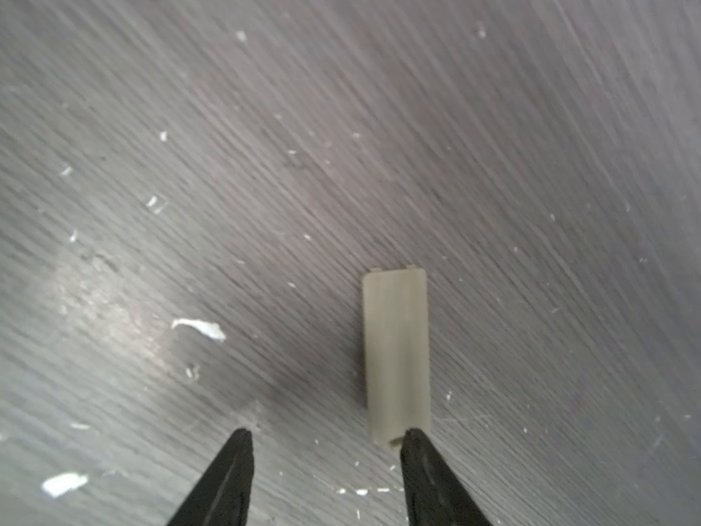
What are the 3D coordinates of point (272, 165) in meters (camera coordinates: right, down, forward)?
(-0.024, -0.028, 0.097)

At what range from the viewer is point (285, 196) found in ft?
0.33

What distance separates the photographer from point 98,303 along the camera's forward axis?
0.09 meters

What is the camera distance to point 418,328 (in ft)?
0.39

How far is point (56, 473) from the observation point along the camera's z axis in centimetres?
9.5

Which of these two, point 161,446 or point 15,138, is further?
point 161,446

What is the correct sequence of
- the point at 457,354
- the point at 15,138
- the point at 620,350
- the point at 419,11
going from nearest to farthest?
the point at 15,138, the point at 419,11, the point at 457,354, the point at 620,350

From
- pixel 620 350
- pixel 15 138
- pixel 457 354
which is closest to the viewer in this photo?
pixel 15 138

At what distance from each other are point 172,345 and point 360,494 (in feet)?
0.29

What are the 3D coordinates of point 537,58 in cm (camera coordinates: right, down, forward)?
(6.5, -6.7, 11.8)

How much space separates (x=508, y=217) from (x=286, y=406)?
4.07 inches

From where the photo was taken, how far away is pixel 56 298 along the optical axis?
0.284 feet

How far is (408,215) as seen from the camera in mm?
114

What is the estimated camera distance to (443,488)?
71mm

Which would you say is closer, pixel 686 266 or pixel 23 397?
pixel 23 397

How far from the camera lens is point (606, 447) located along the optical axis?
0.17m

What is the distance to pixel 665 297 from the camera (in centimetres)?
16.2

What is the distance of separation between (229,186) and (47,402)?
79 mm

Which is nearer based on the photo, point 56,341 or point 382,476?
point 56,341

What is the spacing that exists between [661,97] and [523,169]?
68 millimetres

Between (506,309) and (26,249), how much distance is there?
15.8cm

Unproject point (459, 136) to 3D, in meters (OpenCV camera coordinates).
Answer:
(0.037, -0.041, 0.114)

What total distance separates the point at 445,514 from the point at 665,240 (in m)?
0.16
